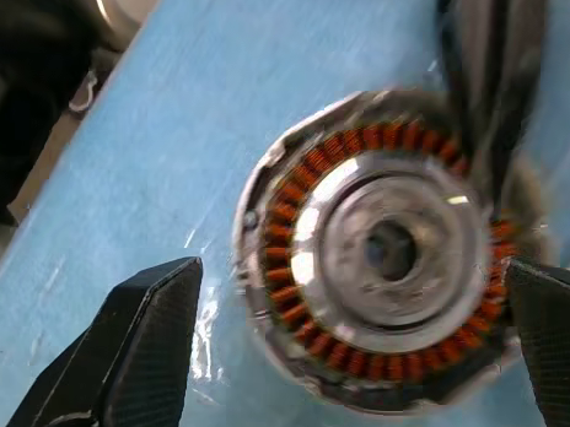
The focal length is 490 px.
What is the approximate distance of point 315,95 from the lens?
0.182m

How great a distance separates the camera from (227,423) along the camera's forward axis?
16.7 centimetres

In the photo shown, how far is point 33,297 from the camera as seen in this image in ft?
0.628

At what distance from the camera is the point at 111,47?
1.175 feet

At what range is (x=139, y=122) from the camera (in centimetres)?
19.2

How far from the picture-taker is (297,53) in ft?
0.608

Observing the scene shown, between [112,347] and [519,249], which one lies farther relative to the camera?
[519,249]

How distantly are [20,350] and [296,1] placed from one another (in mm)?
174

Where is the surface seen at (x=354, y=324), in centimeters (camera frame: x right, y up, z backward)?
(2.0, -3.2, -13.8)

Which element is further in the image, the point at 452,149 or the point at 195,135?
the point at 195,135

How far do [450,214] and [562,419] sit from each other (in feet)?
0.217

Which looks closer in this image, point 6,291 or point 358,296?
point 358,296

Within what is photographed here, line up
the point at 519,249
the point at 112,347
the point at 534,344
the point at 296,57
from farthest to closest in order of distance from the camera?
the point at 296,57
the point at 519,249
the point at 534,344
the point at 112,347

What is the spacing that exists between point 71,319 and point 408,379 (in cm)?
13.0

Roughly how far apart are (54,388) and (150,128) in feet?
0.467

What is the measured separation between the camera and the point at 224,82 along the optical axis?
0.189 metres

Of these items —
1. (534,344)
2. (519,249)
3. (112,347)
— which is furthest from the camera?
(519,249)

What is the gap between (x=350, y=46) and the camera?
182 millimetres

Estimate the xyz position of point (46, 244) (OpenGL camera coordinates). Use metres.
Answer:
(-0.094, -0.013, -0.193)

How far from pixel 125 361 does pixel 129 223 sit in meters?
0.130

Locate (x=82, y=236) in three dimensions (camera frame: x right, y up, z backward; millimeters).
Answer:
(-79, -9, -191)

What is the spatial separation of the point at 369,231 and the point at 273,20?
97 mm

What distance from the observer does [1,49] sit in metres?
0.310
